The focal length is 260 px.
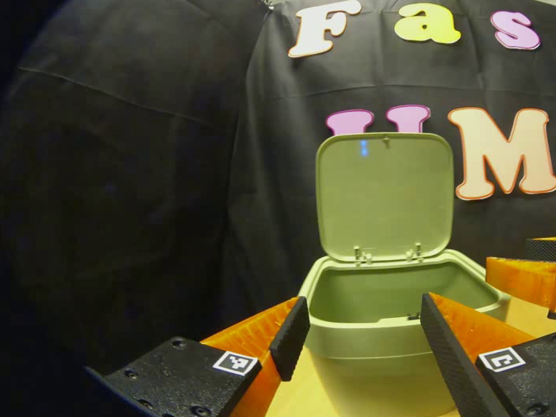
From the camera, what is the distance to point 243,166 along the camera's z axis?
87.4cm

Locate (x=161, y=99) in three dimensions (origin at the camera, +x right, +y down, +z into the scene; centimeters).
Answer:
(-30.5, -27.0, 51.5)

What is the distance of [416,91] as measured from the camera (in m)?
0.572

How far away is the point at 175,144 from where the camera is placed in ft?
1.960

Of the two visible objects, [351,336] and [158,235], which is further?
[158,235]

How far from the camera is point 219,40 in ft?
2.060

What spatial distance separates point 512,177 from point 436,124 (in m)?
0.286

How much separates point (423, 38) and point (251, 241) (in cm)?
99.3

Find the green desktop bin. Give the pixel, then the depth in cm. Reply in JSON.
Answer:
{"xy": [374, 370], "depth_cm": 20.3}

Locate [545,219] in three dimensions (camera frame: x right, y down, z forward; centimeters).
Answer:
(74.1, 6.6, 42.1)

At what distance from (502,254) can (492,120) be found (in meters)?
0.460

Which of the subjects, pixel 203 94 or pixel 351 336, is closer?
pixel 351 336

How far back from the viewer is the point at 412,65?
566 millimetres

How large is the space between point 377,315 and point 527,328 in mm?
381

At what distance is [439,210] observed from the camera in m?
0.301

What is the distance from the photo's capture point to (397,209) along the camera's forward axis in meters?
0.321

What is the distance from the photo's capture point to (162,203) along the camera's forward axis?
585 millimetres
